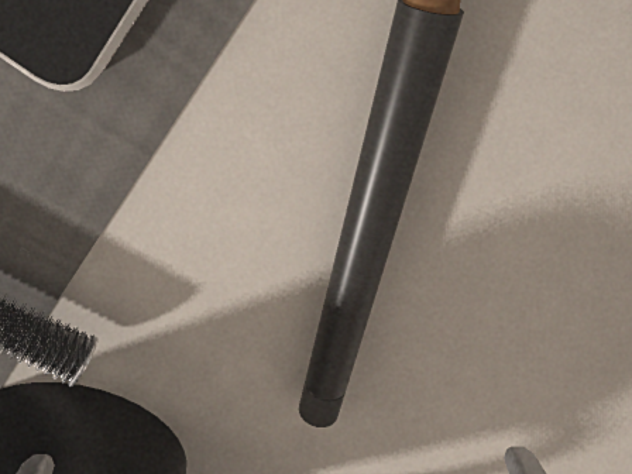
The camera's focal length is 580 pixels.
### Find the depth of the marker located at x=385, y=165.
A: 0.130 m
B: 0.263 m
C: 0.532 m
A

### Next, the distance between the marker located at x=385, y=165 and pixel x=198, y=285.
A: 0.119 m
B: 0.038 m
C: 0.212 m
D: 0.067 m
D

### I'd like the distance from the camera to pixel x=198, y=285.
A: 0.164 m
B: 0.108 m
A

